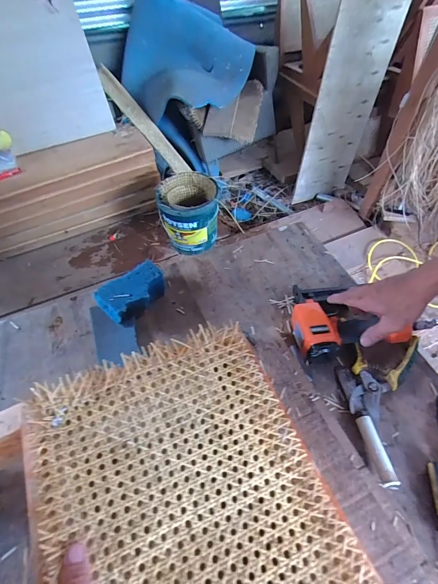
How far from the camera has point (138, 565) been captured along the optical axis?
1.094 ft

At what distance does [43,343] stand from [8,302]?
1.18 meters

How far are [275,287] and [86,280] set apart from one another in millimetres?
1224

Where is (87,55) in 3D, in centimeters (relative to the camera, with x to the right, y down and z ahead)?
(-56.0, -100.6, 139.5)

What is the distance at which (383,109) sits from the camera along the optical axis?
82.23 inches

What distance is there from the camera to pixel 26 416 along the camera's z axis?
396mm

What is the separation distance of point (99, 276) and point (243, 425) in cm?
139.6

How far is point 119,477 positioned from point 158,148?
170.7cm

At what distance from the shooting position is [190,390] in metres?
0.43

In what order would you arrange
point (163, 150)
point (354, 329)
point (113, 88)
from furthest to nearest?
1. point (163, 150)
2. point (113, 88)
3. point (354, 329)

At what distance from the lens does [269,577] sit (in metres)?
0.33

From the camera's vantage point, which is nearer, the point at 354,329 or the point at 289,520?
the point at 289,520

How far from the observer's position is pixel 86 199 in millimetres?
1671

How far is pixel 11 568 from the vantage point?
1.389 feet

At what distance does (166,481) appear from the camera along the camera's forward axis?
0.38 metres

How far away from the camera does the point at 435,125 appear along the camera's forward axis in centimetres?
139.3

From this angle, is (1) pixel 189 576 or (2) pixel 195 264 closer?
(1) pixel 189 576

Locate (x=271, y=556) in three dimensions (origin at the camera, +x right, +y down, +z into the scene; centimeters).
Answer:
(5.4, 27.5, 34.2)

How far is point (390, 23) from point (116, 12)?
1421 mm

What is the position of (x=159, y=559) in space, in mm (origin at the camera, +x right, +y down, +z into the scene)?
(-61, 275, 338)

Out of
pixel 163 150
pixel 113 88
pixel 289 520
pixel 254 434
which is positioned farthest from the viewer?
pixel 163 150

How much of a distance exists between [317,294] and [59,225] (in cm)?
149.2

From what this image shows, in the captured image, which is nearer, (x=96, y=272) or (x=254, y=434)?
(x=254, y=434)
